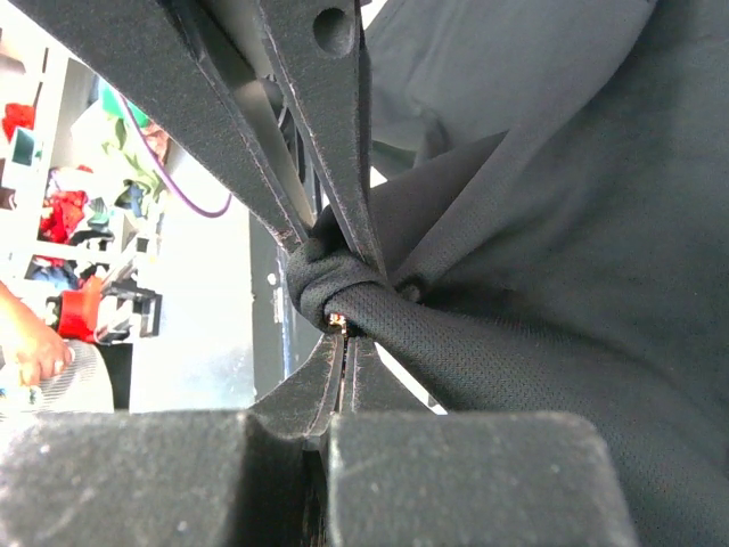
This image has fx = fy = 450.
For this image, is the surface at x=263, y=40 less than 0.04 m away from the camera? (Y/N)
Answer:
N
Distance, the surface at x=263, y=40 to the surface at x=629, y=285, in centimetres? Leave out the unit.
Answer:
18.9
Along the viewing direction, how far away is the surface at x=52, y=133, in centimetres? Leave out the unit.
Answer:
202.7
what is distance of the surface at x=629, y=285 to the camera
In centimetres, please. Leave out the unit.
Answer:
20.3
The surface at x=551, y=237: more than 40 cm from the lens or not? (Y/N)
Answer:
N
